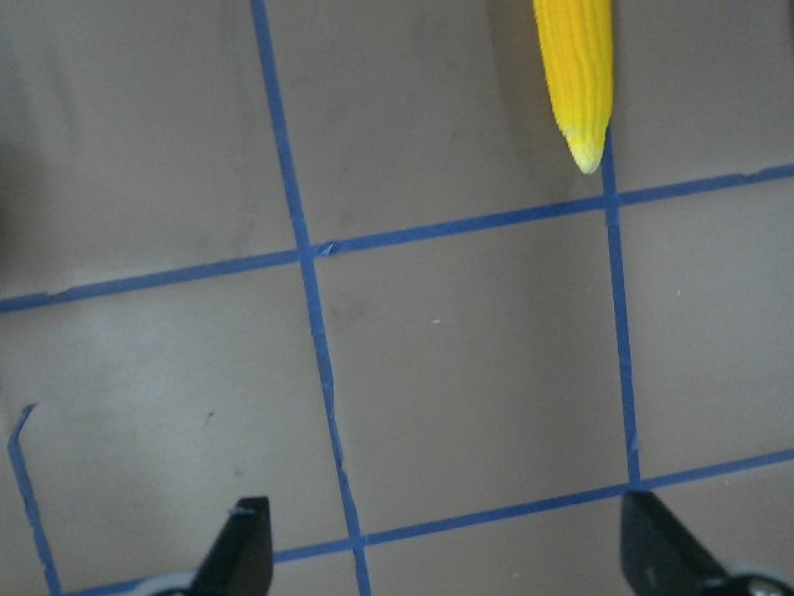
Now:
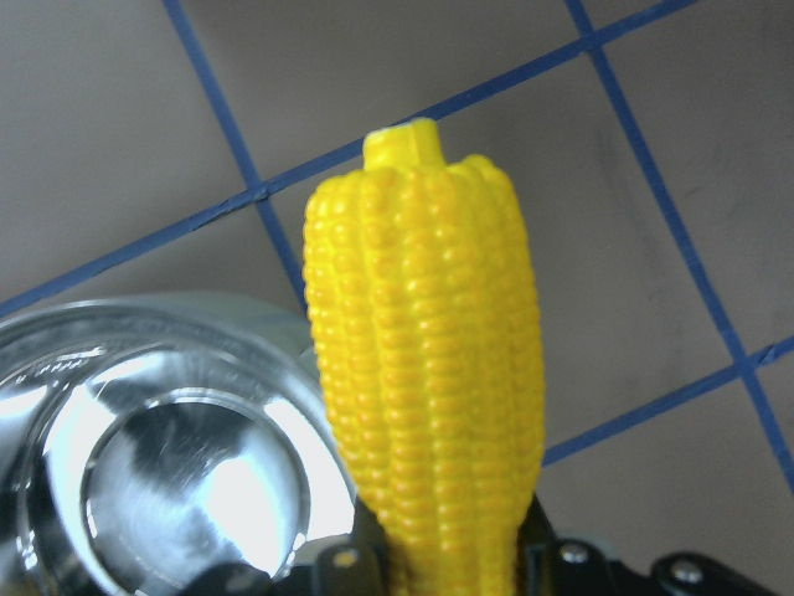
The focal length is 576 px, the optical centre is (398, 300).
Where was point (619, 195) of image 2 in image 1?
[227, 68]
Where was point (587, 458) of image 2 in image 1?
[148, 295]
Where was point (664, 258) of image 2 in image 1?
[256, 138]
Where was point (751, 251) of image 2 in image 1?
[336, 154]
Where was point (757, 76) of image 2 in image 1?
out of view
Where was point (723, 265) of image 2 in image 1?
[308, 159]
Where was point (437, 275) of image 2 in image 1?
out of view
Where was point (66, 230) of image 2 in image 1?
out of view
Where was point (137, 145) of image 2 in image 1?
out of view
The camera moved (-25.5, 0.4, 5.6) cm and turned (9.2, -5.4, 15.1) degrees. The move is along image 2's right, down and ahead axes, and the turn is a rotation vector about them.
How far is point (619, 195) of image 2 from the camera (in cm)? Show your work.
Same point in image 1: (227, 68)
Lens distortion: small
With the camera's turn undone = (227, 68) rotated by (-9.2, 5.4, -15.1) degrees = (251, 215)
Disparity in x = 251 - 619 = -368 px
Pixels from centre = 251 - 398 = -147 px
Depth = (focal length * move right - pixels from centre * move ahead) / disparity = (576 * (-25.5) - (-147) * 5.6) / (-368) = (-14688 - (-823.2)) / (-368) = -13864.8 / (-368) = 37.7 cm
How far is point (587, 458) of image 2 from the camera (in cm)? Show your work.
Same point in image 1: (148, 295)
Lens distortion: small
With the camera's turn undone = (148, 295) rotated by (-9.2, 5.4, -15.1) degrees = (225, 443)
Disparity in x = 225 - 587 = -362 px
Pixels from centre = 225 - 398 = -173 px
Depth = (focal length * move right - pixels from centre * move ahead) / disparity = (576 * (-25.5) - (-173) * 5.6) / (-362) = (-14688 - (-968.8)) / (-362) = -13719.2 / (-362) = 37.9 cm
